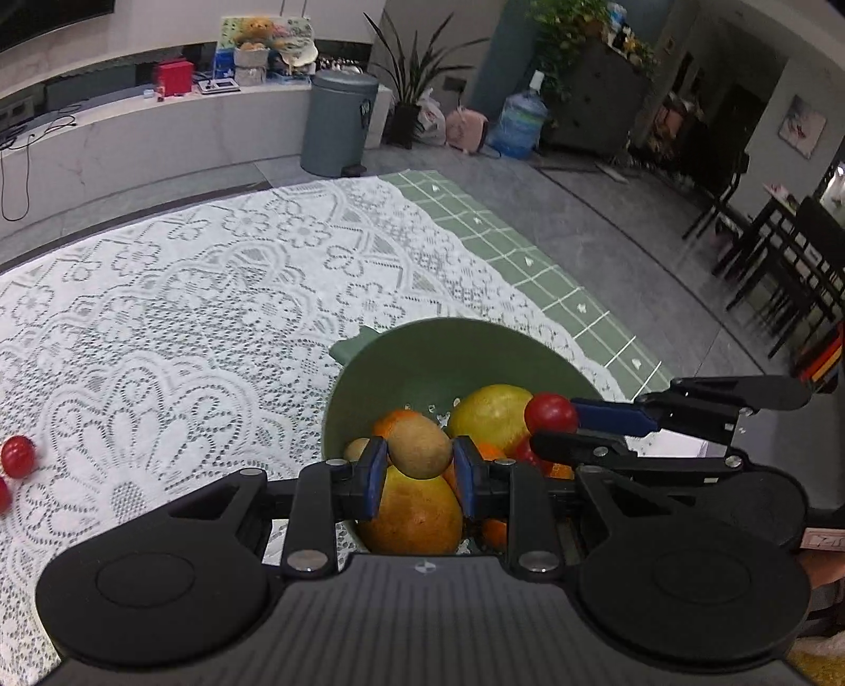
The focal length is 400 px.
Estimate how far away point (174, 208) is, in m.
1.06
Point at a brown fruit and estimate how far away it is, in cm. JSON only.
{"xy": [418, 446], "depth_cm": 14.7}
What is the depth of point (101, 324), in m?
0.27
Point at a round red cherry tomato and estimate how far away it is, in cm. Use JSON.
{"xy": [547, 410], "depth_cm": 20.6}
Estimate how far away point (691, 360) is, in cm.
128.3
